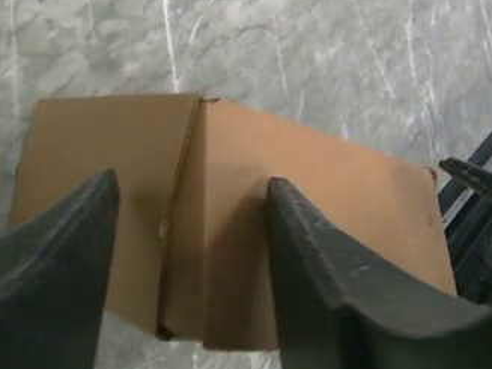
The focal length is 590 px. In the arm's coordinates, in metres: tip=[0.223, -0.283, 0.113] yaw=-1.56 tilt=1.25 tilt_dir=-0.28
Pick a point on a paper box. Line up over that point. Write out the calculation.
Paper box: pixel (193, 158)
Where the gripper would land: (189, 188)
Gap right in the image ≈ -0.004 m
Gap up in the image ≈ 0.006 m
Image right, in the arm's axes = (cos(yaw), sin(yaw)) = (cos(-1.56), sin(-1.56)) = (0.011, -1.000)
Image up, in the arm's axes = (-sin(yaw), cos(yaw)) = (1.000, 0.011)
Move = gap right * image right + gap up * image up = -0.004 * (0.011, -1.000) + 0.006 * (1.000, 0.011) = (0.006, 0.004) m
Goal = tip + move = (0.223, -0.283) + (0.006, 0.004) = (0.229, -0.279) m
Distance to move = sqrt(0.006^2 + 0.004^2) = 0.007 m
Lined up already (within 0.02 m)? 0.007 < 0.02, so yes
